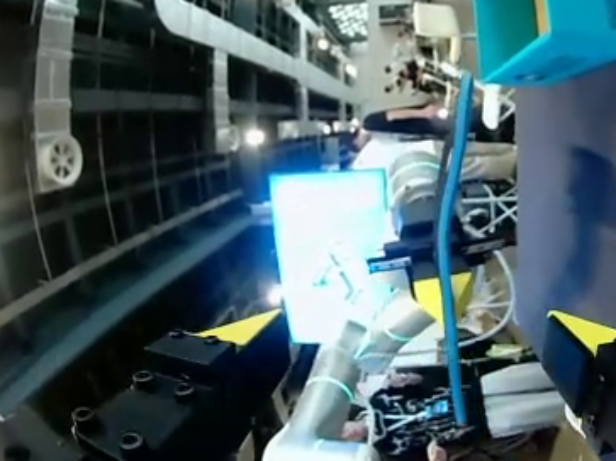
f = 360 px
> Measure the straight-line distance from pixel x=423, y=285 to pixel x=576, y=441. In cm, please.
252.3 centimetres
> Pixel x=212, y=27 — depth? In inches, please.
202.4 inches
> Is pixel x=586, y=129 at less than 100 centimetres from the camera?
Yep
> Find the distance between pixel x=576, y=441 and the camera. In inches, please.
64.8 inches
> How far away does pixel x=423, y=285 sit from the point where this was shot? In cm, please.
35.8 centimetres
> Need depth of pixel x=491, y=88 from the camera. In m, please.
2.109 metres
